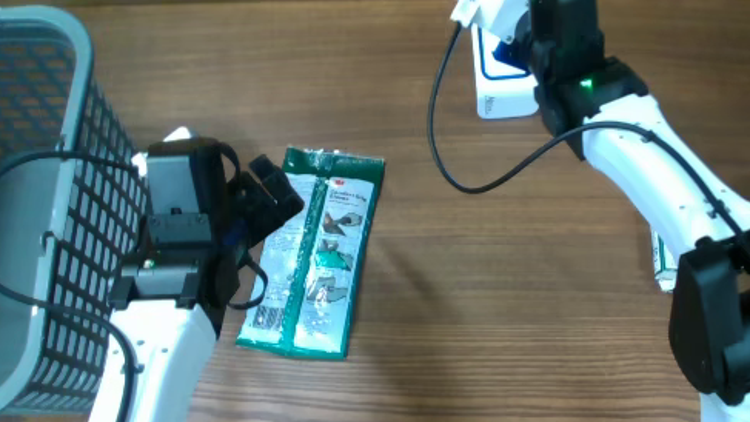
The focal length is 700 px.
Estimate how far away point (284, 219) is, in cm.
71.6
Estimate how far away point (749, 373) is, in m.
0.53
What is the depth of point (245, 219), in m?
0.69
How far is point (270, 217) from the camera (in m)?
0.71
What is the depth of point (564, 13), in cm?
61.8
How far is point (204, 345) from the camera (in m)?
0.53
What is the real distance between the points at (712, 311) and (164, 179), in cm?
43.2
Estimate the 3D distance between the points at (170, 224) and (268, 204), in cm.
13.7
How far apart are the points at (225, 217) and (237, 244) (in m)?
0.03
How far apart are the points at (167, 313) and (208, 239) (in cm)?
9.2
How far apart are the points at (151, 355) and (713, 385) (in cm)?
40.6
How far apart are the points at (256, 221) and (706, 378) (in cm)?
44.7
